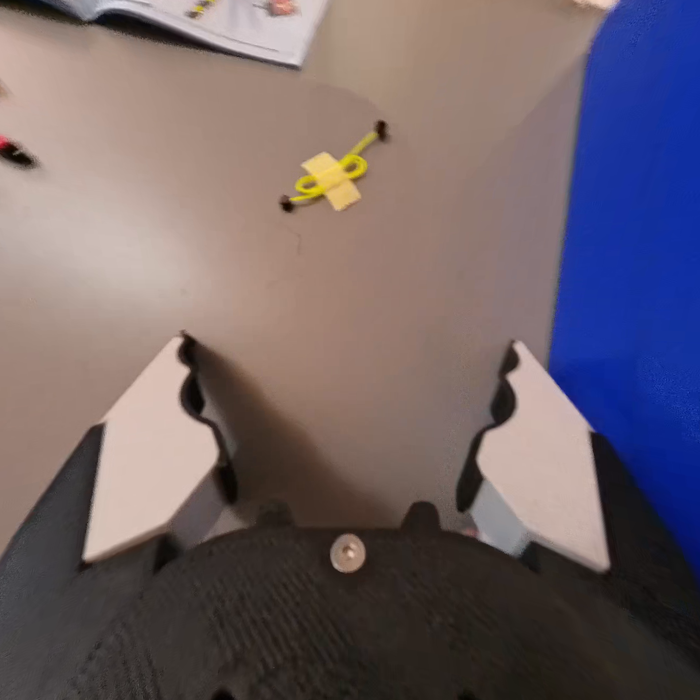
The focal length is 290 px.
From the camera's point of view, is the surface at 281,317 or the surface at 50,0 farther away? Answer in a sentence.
The surface at 50,0 is further.
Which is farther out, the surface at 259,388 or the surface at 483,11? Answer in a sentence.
That's the surface at 483,11.
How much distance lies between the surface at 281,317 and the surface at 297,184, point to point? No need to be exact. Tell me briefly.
Around 7cm.
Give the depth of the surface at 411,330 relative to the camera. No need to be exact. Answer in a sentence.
It's 14cm away.
